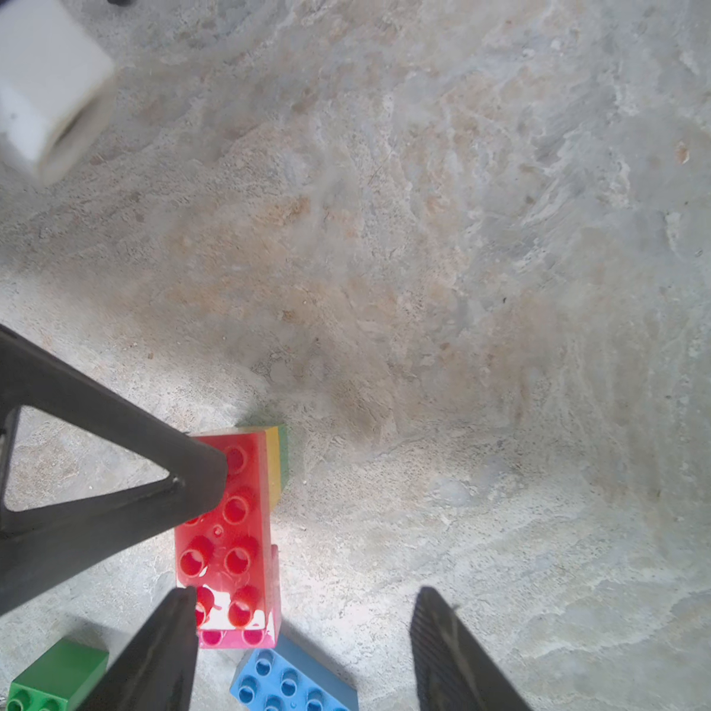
[request] Which piece, right or left, would the blue brick at (284, 679) land in if the picture were sliced top to bottom at a point between the studs-up green brick at (58, 679) and the blue brick at (284, 679)?
[reply] Right
[request] Moving the studs-up green brick at (58, 679) only sideways to close the gap with the blue brick at (284, 679), does it go left or right?
[reply] Right
